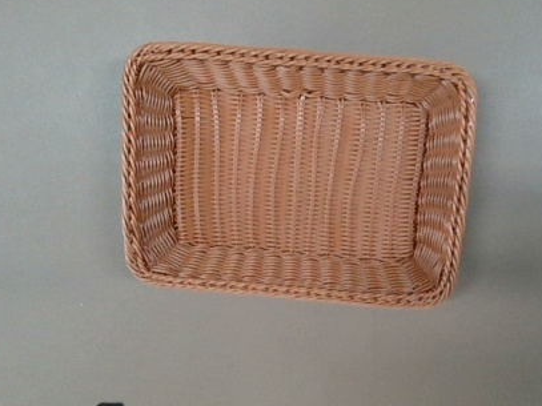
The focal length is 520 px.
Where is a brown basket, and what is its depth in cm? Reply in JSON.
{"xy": [289, 172], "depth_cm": 57.2}
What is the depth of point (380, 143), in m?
0.561
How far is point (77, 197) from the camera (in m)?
0.589
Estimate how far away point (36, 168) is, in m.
0.584
